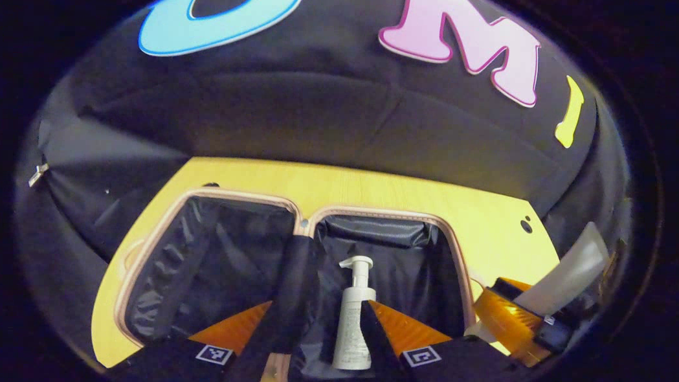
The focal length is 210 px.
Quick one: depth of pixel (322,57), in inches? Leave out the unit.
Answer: 9.6
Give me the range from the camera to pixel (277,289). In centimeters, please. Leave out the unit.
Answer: 21.4
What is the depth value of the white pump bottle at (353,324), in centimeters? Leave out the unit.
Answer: 20.7
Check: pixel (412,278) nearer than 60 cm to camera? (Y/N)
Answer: Y
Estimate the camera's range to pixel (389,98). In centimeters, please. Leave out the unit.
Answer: 30.7
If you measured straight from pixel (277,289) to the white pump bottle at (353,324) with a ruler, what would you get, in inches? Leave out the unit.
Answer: 4.3
